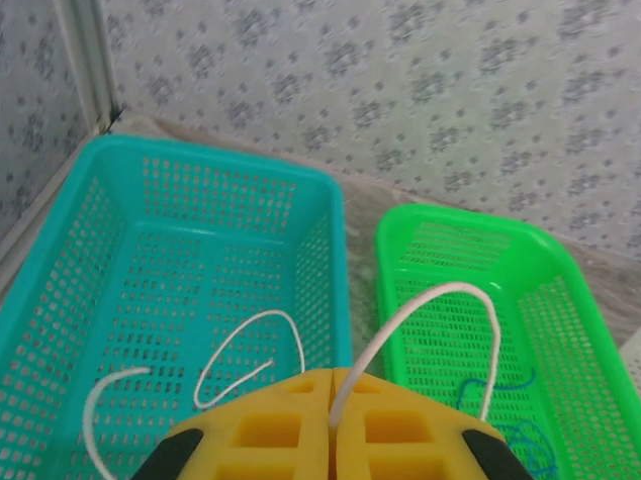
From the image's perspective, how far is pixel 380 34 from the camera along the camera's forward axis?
0.461m

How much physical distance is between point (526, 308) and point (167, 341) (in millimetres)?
440

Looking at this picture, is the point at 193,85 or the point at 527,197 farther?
the point at 527,197

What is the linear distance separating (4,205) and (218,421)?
52.4 centimetres

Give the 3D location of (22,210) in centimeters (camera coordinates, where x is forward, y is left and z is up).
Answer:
(48.6, 36.5, 3.6)

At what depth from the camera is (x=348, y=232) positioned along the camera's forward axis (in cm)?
54.6

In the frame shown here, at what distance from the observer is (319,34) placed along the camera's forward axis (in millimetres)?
471

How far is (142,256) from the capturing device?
44.5cm

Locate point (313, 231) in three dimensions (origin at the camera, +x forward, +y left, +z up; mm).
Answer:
(451, 7, 9)

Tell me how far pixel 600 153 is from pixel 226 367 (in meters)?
0.562

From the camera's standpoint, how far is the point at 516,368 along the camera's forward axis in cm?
48.2

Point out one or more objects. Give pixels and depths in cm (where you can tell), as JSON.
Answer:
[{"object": "teal basket", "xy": [200, 163], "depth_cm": 42.3}, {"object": "green basket", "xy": [473, 215], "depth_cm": 48.2}, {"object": "white cable", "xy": [448, 286]}]

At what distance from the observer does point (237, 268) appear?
46.6cm

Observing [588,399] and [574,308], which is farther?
[574,308]

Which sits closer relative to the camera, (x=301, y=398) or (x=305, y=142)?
(x=301, y=398)

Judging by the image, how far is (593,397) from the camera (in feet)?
1.354

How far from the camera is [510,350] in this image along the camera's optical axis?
496 mm

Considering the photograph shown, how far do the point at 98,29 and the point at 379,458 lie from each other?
0.597m
